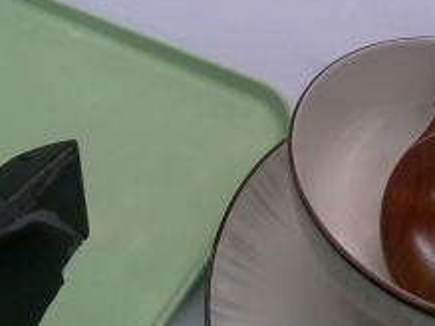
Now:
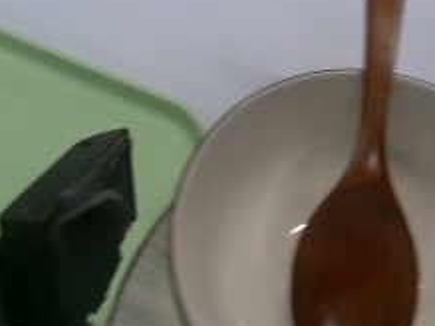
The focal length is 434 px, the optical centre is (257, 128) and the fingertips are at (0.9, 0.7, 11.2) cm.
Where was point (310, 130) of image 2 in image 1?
[397, 91]
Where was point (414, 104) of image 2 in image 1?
out of view
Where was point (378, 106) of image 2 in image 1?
out of view
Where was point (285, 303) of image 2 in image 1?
[374, 243]
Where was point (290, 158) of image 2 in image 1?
[376, 121]
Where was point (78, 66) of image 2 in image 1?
[174, 52]
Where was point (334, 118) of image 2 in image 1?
[418, 82]
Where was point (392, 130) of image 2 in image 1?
out of view
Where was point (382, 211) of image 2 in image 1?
out of view
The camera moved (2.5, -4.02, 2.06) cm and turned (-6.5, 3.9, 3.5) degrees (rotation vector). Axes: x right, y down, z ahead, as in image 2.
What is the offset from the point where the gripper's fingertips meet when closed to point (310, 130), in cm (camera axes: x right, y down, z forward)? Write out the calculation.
In image 1: (397, 91)
Lens distortion: small
With the camera's turn undone = (397, 91) rotated by (6.5, -3.9, -3.5) degrees = (363, 34)
Parallax in y = 34 - 130 = -96 px
Pixels from centre = 34 - 128 = -94 px
Depth = (focal length × move down - pixels from centre × move ahead) / parallax = (434 × (-4.02) - (-94) × 2.06) / (-96) = (-1744.68 - (-193.64)) / (-96) = -1551.04 / (-96) = 16.2 cm
Right of the camera = (x - centre x) × depth / focal length = (310 - 257) × 16.2 / 434 = 2.0 cm
Down from the camera = (y - centre y) × depth / focal length = (130 - 128) × 16.2 / 434 = 0.1 cm
Offset = (right, down, depth) - fingertips = (2.0, 0.1, 16.2) - (0.9, 0.7, 11.2) = (1.1, -0.6, 5.0) cm
Between the fingers? no
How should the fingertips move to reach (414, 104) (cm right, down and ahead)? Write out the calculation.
In image 1: out of view, so can't triangulate
Depth ≈ 15.2 cm
Right of the camera = (x - centre x) × depth / focal length = (414 - 257) × 15.2 / 434 = 5.5 cm
Down from the camera = (y - centre y) × depth / focal length = (104 - 128) × 15.2 / 434 = -0.8 cm
Offset = (right, down, depth) - fingertips = (5.5, -0.8, 15.2) - (0.9, 0.7, 11.2) = (4.6, -1.5, 4.0) cm
Between the fingers? no
